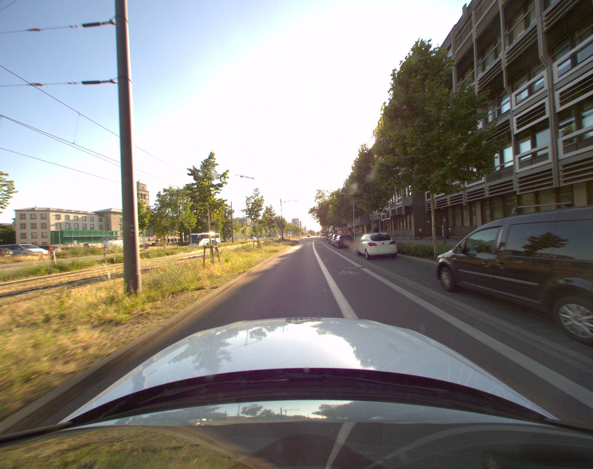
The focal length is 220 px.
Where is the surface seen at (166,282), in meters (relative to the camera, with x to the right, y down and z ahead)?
(-3.96, 1.42, 6.55)

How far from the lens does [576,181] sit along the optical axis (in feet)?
36.2

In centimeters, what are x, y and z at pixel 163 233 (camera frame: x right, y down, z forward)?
(-4641, 16, 7496)

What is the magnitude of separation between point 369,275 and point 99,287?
944cm

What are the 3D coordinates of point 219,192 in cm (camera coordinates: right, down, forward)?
(-413, -207, 1128)

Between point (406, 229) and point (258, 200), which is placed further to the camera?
point (406, 229)

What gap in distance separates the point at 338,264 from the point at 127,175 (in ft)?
30.2

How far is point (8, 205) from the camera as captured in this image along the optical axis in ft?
39.8

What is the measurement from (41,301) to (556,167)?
2214 centimetres

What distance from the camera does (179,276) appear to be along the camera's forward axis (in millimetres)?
6427

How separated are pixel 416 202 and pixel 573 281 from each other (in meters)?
26.4

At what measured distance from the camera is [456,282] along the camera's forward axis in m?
5.27

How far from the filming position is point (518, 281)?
369 cm

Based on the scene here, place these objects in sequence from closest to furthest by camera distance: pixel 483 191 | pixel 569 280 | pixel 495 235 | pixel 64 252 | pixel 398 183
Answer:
1. pixel 569 280
2. pixel 495 235
3. pixel 398 183
4. pixel 483 191
5. pixel 64 252

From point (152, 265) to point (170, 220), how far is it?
6932cm

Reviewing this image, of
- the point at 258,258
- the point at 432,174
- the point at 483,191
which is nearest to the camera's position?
the point at 432,174

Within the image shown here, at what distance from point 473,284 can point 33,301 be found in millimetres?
11314

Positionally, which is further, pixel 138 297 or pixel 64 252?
pixel 64 252

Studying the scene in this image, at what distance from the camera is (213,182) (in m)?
10.5

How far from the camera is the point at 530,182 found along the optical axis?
1345cm

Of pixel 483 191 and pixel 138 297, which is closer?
pixel 138 297

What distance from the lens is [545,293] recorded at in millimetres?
3318

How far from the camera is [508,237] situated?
391 cm
